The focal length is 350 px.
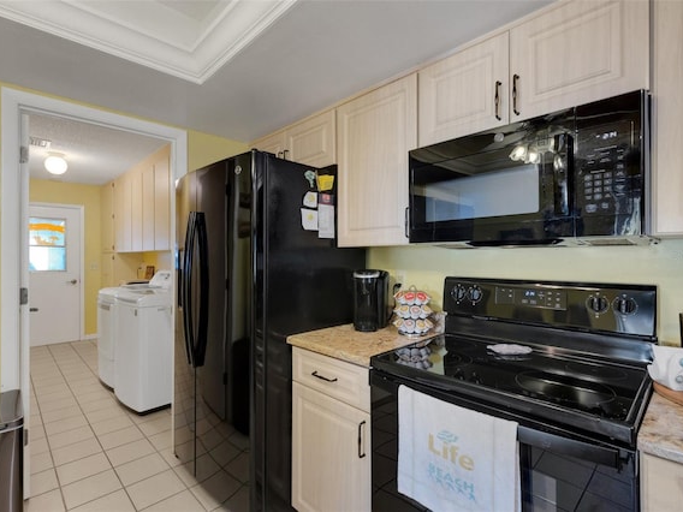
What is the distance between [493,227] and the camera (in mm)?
1244

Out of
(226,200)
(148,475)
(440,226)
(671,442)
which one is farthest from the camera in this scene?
(148,475)

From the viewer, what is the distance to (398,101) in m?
1.58

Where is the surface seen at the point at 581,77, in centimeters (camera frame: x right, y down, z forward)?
(75, -56, 111)

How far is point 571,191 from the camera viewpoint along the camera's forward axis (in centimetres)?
108

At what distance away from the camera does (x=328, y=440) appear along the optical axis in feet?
4.75

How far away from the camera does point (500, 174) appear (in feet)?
4.08

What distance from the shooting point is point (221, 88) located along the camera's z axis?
5.79 ft

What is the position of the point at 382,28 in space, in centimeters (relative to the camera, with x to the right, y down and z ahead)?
(16, -87, 132)

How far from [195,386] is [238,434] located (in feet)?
1.44

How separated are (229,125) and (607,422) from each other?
2.33 m

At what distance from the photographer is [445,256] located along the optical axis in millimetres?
1781

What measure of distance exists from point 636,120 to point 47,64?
2280 millimetres

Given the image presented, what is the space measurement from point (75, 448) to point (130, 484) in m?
0.70

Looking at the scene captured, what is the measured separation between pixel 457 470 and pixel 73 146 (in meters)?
4.05

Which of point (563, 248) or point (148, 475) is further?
point (148, 475)

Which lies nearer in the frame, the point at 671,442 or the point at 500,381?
the point at 671,442

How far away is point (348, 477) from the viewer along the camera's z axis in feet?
4.52

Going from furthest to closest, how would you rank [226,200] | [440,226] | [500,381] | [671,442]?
[226,200] → [440,226] → [500,381] → [671,442]

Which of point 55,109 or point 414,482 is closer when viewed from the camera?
point 414,482

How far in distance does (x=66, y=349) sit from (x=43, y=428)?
262cm

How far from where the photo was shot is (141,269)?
472 cm

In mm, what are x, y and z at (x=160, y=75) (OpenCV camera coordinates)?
(-879, -877, 1647)
